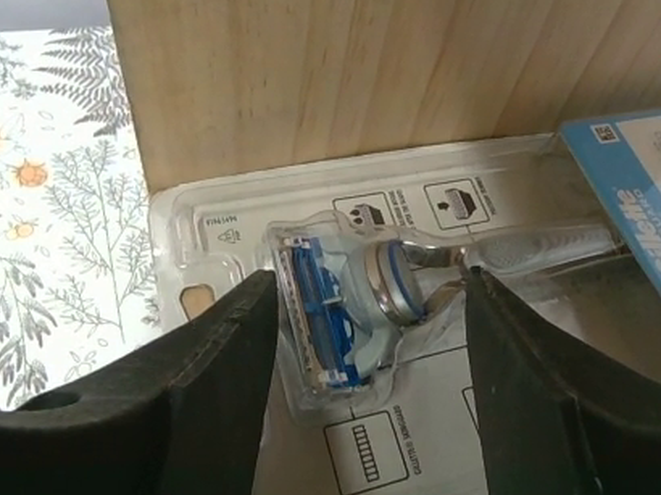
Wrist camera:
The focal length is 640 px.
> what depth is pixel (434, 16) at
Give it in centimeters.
Roughly 14.8 cm.
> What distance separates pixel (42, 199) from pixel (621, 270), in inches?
Around 14.8 in.
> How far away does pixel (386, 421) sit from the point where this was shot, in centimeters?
Somewhere near 14.7 cm.
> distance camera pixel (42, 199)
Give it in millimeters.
Pixel (42, 199) sits about 430 mm away.
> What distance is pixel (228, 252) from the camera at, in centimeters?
16.8 cm, roughly.
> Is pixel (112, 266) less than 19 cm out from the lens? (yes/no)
No.
